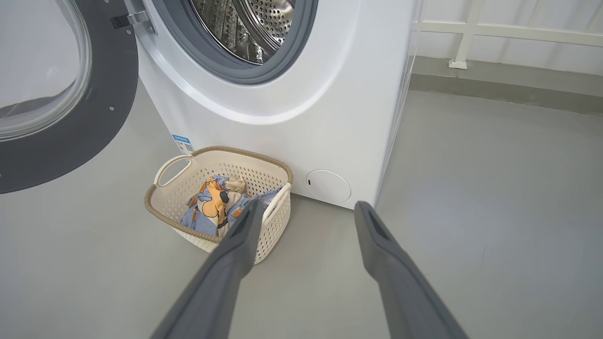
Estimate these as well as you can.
What's the depth of the point at column 479, row 198 in this frame (mm)? Roughly is fine. Leave out the unit.
Answer: 548
What depth would a depth sensor at the camera report for the point at column 330, row 299 (mm)? Roughly is fine. Leave out the unit.
Answer: 418
What depth would a depth sensor at the camera report for the point at column 481, row 174 (mm)? Roughly is fine. Leave out the unit.
Answer: 603
Could you estimate how far the point at column 561, row 124 is from the camera (mm)? Roughly is fine. Leave out the unit.
Answer: 733
whats closer to the camera the point at column 284, row 306 or the point at column 128, row 231
Answer: point at column 284, row 306
How far is it from the point at column 284, row 306 over to the point at column 561, row 124 (mm)? Roughly is fine. Leave out the unit.
Answer: 1020
From this vantage point, how far off is the point at column 471, row 232 (mm)? Roughly is fine. Leave out the unit.
Answer: 487
